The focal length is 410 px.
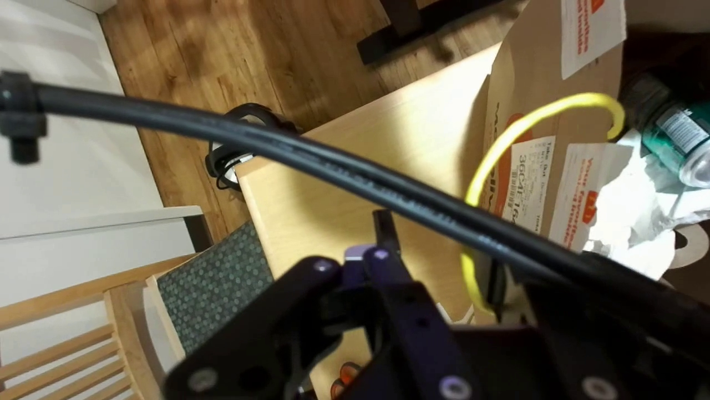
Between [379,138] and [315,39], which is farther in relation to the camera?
[315,39]

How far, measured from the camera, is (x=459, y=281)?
580 millimetres

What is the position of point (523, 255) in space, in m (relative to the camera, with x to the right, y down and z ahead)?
(0.042, 0.014, 0.102)

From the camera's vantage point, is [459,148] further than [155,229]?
No

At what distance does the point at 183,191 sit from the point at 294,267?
5.294ft

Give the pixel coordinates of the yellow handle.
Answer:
[513,131]

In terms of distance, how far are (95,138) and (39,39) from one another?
0.367 m

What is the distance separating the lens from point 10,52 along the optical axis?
49.11 inches

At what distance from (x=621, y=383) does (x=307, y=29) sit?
5.042 ft

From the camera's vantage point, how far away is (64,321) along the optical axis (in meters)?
0.961

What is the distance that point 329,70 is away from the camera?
143.0 centimetres

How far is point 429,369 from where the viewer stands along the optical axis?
73mm

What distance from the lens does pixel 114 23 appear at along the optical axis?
1664 millimetres

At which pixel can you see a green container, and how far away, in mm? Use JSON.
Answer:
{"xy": [677, 133], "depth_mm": 304}

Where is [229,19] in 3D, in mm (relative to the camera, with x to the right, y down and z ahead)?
(-479, -680, 1529)

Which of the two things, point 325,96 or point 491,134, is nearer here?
point 491,134

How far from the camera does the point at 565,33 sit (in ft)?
0.804

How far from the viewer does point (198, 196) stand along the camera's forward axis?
1574mm

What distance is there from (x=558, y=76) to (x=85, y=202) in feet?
4.504
